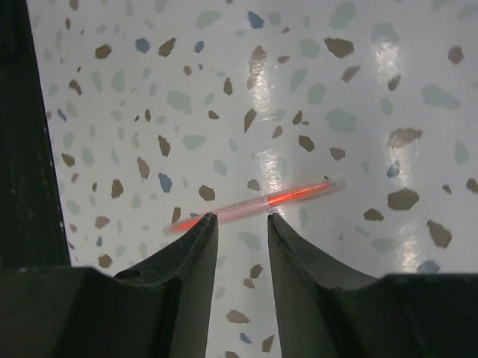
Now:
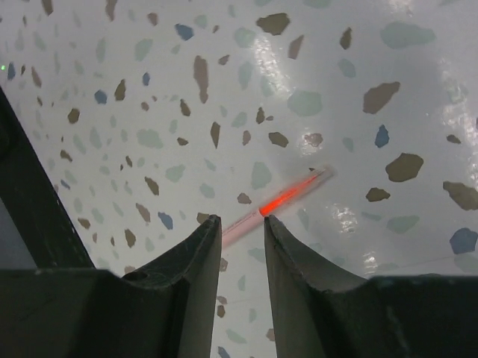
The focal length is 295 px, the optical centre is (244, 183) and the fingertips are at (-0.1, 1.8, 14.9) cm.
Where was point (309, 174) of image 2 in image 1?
[323, 181]
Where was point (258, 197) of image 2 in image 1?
[268, 187]
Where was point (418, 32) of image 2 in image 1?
[449, 99]
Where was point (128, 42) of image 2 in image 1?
[195, 7]
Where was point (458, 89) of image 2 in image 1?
[463, 153]
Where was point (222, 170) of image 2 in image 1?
[242, 153]
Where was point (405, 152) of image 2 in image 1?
[407, 187]
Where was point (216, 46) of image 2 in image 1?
[280, 45]
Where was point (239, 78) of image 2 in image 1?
[291, 80]
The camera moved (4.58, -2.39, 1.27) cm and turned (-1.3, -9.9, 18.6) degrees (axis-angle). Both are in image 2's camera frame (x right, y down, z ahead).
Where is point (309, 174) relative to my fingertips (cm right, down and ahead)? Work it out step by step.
Match in image 1: (323, 181)
Lens distortion: small
With the camera's turn undone = (323, 181) rotated by (1.3, 9.9, -18.6) degrees = (374, 139)
Parallax in x = 374 - 309 = 65 px
Pixels from centre = 374 - 244 = 130 px
Depth = (focal length * move right - pixels from centre * move ahead) / parallax = (295 * 4.58 - 130 * 1.27) / 65 = (1351.1 - 165.1) / 65 = 1186 / 65 = 18.2 cm
Right of the camera = (x - centre x) * depth / focal length = (309 - 244) * 18.2 / 295 = 4.0 cm
Down from the camera = (y - centre y) * depth / focal length = (174 - 183) * 18.2 / 295 = -0.6 cm
Offset = (right, down, depth) - fingertips = (4.0, -0.6, 18.2) - (-0.1, 1.8, 14.9) = (4.1, -2.4, 3.3) cm
Between the fingers? no
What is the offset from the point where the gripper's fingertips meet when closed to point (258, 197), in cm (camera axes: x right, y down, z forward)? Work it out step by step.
Match in image 1: (268, 187)
Lens distortion: small
With the camera's turn undone = (268, 187) rotated by (1.3, 9.9, -18.6) degrees = (319, 164)
Parallax in x = 319 - 258 = 61 px
Pixels from centre = 319 - 244 = 75 px
Depth = (focal length * move right - pixels from centre * move ahead) / parallax = (295 * 4.58 - 75 * 1.27) / 61 = (1351.1 - 95.25) / 61 = 1255.85 / 61 = 20.6 cm
Right of the camera = (x - centre x) * depth / focal length = (258 - 244) * 20.6 / 295 = 1.0 cm
Down from the camera = (y - centre y) * depth / focal length = (197 - 183) * 20.6 / 295 = 1.0 cm
Offset = (right, down, depth) - fingertips = (1.0, 1.0, 20.6) - (-0.1, 1.8, 14.9) = (1.1, -0.8, 5.7) cm
Between the fingers? no
